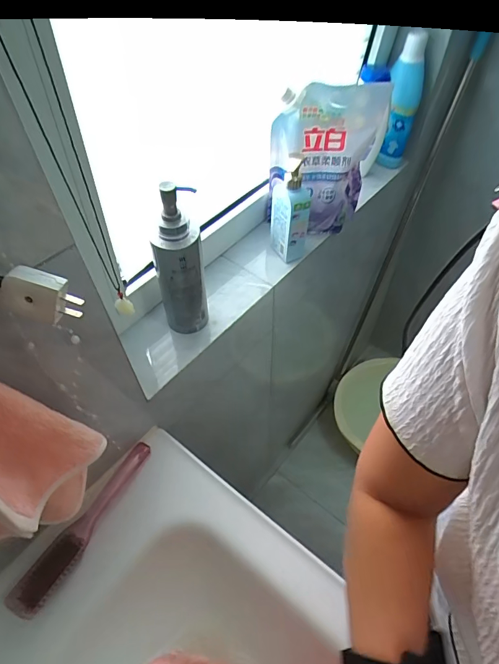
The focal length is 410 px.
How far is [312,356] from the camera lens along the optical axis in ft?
4.116

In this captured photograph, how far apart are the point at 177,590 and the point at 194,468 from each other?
15.9 centimetres

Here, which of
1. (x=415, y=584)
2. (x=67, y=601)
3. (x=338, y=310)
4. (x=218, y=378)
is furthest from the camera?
(x=338, y=310)

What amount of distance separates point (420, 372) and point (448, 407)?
0.033 metres

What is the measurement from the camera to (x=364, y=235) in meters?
1.017

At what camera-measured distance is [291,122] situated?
69.4cm

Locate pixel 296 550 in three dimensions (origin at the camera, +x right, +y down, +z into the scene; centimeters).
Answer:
(6.1, 28.3, 53.0)

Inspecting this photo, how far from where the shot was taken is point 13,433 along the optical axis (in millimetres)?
331

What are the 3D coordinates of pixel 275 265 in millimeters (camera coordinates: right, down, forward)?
(48, -125, 770)

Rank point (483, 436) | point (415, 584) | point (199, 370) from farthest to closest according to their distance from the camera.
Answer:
point (199, 370) > point (415, 584) > point (483, 436)

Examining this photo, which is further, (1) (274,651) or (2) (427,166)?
(2) (427,166)

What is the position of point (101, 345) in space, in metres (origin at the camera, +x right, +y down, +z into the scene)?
(-0.163, 0.015, 0.450)

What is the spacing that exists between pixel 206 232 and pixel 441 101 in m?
0.651

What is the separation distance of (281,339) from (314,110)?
48.8 centimetres

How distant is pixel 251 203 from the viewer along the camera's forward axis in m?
0.788

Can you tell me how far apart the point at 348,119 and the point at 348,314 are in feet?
2.124

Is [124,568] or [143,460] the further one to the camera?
[143,460]

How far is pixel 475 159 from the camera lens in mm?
1106

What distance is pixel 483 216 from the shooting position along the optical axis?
124.9 centimetres

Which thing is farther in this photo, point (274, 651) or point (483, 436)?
point (274, 651)

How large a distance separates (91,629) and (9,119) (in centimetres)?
57.3

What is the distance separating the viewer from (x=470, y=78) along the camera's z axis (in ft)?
3.047

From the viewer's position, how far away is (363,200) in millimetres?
918
